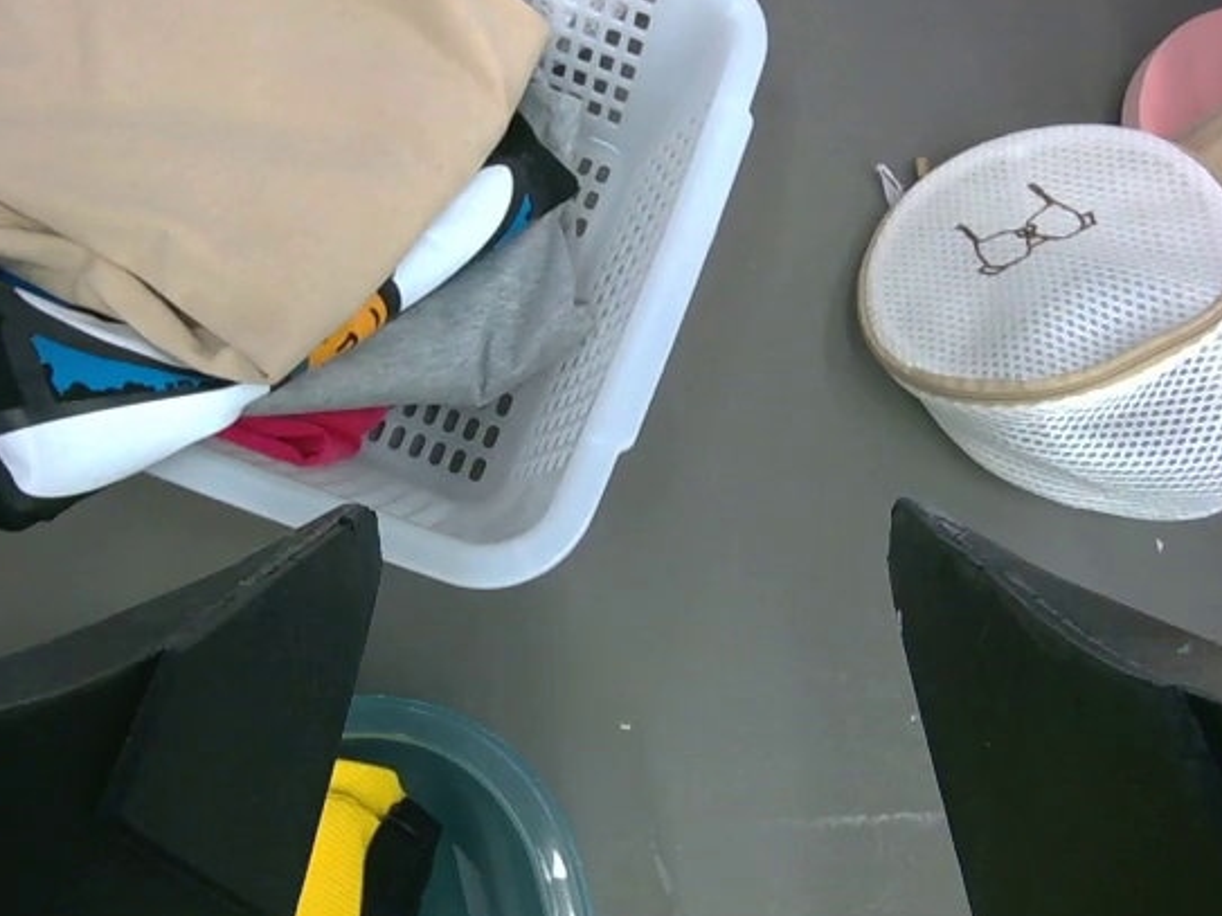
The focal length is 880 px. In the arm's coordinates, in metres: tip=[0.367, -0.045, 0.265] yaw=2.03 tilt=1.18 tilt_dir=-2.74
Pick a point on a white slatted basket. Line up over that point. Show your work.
White slatted basket: at (658, 208)
Going straight down, the gripper lands at: (553, 624)
Error right in the picture ≈ 0.033 m
Error up in the picture ≈ 0.155 m
Picture right, in the arm's axes = (cos(yaw), sin(yaw)) = (cos(2.03), sin(2.03)) = (-0.443, 0.896)
Picture up, in the arm's axes = (-sin(yaw), cos(yaw)) = (-0.896, -0.443)
Move = error right × picture right + error up × picture up = 0.033 × (-0.443, 0.896) + 0.155 × (-0.896, -0.443) = (-0.153, -0.039) m
Goal = tip + move = (0.367, -0.045) + (-0.153, -0.039) = (0.214, -0.084) m
Length of the move = √((-0.153)² + (-0.039)²) = 0.158 m
Lined up before the move (within 0.02 m)? 0.158 ≥ 0.02, so no
